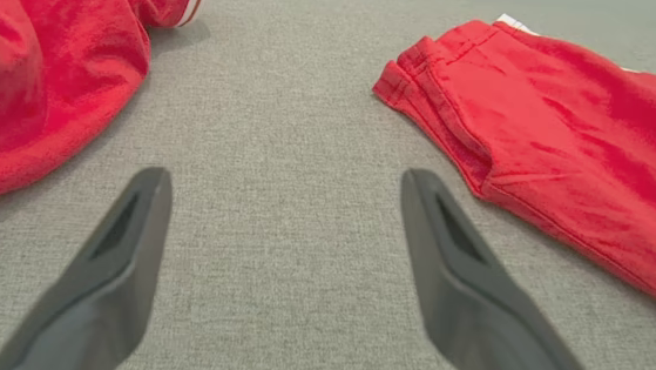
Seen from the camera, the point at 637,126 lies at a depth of 12 in.
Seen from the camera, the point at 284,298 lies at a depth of 9 in.
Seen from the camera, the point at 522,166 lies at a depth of 11 in.
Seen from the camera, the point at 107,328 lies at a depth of 3 in.
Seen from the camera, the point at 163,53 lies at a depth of 14 in.
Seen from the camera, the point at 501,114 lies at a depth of 12 in.
